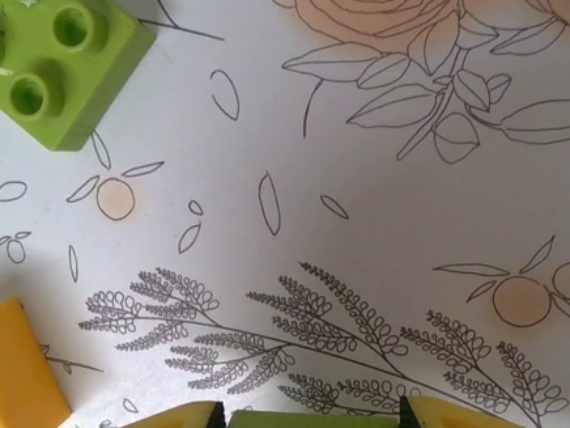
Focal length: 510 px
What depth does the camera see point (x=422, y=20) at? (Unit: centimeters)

approximately 10.0 centimeters

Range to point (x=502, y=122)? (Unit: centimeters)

approximately 9.9 centimeters

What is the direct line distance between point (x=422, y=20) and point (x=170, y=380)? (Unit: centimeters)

approximately 9.5 centimeters

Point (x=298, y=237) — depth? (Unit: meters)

approximately 0.109 meters

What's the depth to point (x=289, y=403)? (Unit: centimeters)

approximately 11.3 centimeters

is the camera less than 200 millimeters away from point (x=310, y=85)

yes

